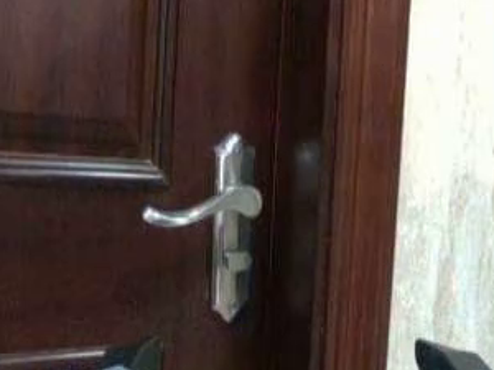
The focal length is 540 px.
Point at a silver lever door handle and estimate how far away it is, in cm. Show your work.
Location: (242, 201)
Edges: (142, 214), (261, 199)
Size in the image = √((261 - 142)² + (214 - 199)²) = 120 px
True size ≈ 11.7 cm
Depth = focal length · true size / size in the image = 540 · 11.7 / 120 = 52.6 cm
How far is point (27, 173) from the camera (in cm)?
48.5
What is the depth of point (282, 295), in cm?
55.9
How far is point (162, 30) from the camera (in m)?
0.530
